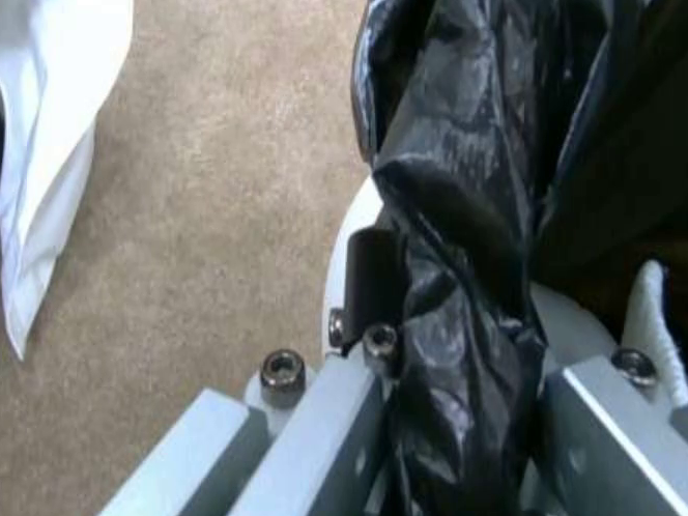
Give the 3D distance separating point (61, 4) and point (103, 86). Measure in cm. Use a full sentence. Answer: The distance from point (61, 4) to point (103, 86) is 5.1 cm.
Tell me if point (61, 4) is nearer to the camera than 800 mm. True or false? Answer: True
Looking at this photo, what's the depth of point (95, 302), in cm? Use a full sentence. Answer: The depth of point (95, 302) is 44.2 cm.
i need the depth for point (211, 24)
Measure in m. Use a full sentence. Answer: In camera coordinates, point (211, 24) has a depth of 0.601 m.
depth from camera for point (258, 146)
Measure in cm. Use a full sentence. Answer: Along the camera's viewing axis, point (258, 146) is 52.7 cm out.
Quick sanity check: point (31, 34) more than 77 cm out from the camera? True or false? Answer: False
